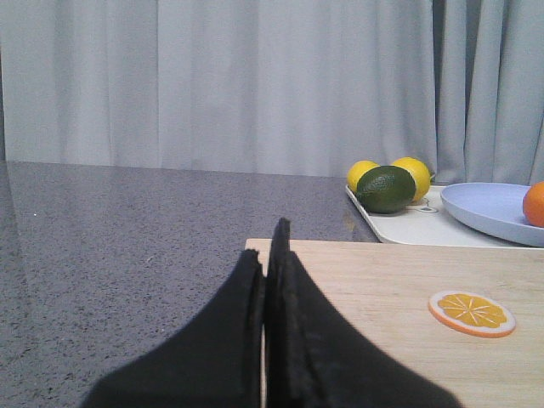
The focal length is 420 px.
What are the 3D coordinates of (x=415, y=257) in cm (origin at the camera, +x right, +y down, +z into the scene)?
(13.8, 7.0, 40.4)

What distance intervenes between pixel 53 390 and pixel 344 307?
0.635ft

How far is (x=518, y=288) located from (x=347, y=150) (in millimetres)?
470

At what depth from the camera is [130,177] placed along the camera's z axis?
0.74 meters

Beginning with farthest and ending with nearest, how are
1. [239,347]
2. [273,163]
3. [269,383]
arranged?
[273,163] → [269,383] → [239,347]

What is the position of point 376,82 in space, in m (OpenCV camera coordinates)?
(0.187, -0.187, 0.757)

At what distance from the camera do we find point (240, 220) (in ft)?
1.76

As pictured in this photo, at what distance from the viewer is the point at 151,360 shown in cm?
6.4

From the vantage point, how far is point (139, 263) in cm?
40.2

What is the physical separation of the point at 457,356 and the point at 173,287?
0.22m

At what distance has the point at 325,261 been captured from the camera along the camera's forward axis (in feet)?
1.27

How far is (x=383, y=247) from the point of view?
1.396 ft

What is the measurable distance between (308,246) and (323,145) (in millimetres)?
401

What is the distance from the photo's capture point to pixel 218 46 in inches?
28.88

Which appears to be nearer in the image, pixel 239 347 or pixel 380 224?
pixel 239 347

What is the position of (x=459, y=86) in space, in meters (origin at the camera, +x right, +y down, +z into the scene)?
(0.338, -0.179, 0.760)

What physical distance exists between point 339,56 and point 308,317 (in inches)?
28.28

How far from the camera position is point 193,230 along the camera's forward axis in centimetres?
49.2

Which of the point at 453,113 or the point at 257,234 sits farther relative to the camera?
the point at 453,113

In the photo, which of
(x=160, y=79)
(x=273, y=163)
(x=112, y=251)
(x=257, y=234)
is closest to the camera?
(x=112, y=251)

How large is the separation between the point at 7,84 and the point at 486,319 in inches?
31.83

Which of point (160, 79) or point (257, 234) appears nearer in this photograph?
point (257, 234)

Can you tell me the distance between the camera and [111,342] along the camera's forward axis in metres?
0.28
